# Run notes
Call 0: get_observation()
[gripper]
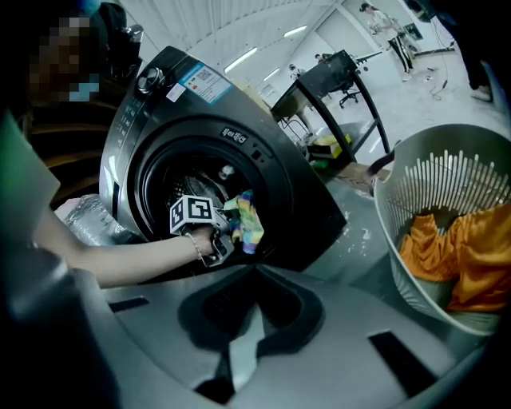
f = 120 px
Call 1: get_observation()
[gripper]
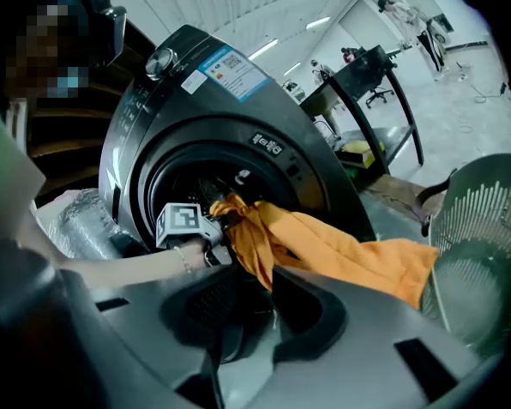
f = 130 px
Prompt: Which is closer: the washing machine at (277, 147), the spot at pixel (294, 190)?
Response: The washing machine at (277, 147)

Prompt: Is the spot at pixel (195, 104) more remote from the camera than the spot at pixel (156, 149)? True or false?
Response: False

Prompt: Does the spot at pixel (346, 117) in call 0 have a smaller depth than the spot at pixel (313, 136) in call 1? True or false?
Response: False

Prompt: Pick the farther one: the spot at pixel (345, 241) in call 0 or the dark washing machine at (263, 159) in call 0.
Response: The spot at pixel (345, 241) in call 0

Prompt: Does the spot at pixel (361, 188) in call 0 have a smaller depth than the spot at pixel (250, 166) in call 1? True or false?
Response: False

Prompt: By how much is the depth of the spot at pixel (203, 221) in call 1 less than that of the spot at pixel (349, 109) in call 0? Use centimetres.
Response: 133.5 centimeters

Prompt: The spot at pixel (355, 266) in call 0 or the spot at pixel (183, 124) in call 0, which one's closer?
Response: The spot at pixel (183, 124) in call 0

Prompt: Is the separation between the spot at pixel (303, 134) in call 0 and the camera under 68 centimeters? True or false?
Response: False

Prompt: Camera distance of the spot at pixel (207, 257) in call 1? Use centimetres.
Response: 23.5 centimeters

